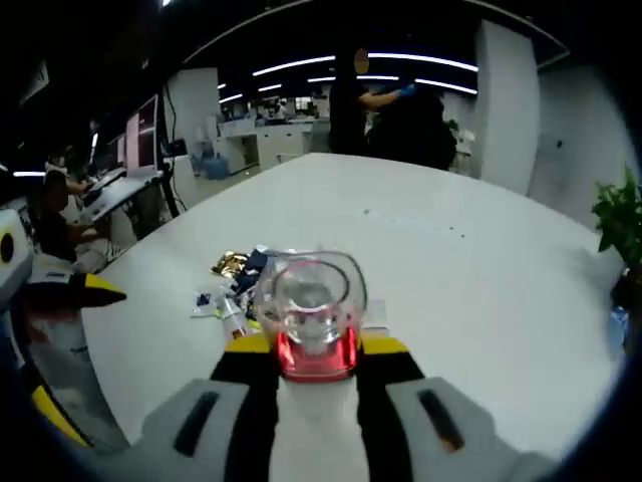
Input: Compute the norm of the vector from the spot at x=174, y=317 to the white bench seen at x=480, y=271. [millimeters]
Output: 497 mm
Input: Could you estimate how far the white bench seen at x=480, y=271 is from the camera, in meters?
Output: 0.283 m
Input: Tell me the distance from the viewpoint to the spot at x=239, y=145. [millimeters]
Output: 3236 mm
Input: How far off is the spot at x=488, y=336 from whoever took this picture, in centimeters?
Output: 18.4 cm
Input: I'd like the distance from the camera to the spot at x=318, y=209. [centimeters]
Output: 48.8 cm
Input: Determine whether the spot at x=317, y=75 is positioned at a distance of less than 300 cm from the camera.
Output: No
